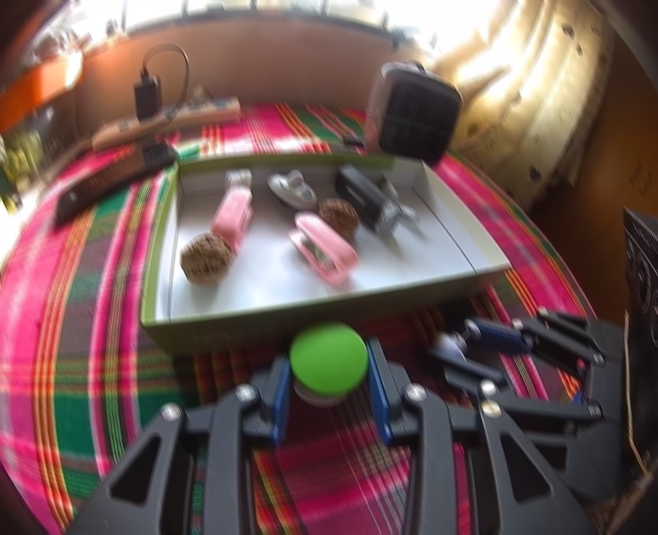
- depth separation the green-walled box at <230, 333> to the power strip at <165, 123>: 6.1 inches
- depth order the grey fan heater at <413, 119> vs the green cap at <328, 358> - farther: the grey fan heater
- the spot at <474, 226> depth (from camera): 7.5 inches
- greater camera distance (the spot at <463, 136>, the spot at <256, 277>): the spot at <463, 136>
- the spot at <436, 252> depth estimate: 8.0 inches
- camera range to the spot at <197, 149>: 9.6 inches
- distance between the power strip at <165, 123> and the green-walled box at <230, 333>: 14.1 inches
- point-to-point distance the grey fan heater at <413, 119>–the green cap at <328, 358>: 11.2 inches
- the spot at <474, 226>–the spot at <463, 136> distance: 19.8 inches
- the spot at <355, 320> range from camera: 5.5 inches
